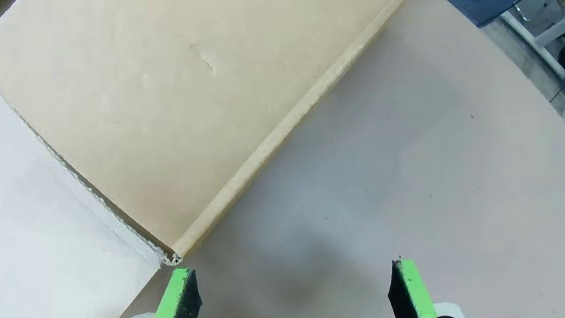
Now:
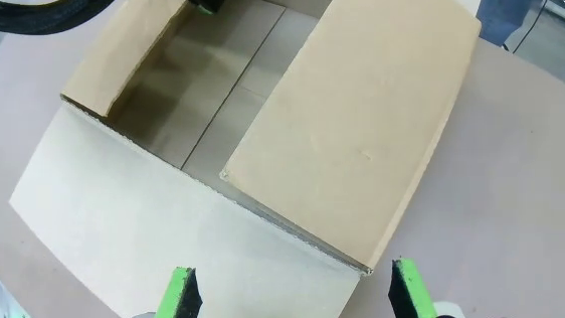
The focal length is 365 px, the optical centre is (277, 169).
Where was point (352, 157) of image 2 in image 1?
[181, 60]
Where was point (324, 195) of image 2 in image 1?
[115, 114]
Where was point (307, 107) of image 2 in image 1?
out of view
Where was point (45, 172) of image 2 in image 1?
out of view
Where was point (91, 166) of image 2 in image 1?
out of view
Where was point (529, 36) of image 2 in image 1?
hidden
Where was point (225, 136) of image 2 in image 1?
hidden
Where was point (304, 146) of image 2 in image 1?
[103, 25]
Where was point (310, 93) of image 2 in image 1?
out of view
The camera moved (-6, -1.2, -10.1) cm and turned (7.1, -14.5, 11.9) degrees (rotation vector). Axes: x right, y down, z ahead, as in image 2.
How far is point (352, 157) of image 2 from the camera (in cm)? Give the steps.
Match in image 1: (181, 60)
Lens distortion: too large to triangulate
Depth ≈ 24.8 cm
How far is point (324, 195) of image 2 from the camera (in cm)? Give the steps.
Match in image 1: (115, 114)
Lens distortion: too large to triangulate
Depth ≈ 24.3 cm
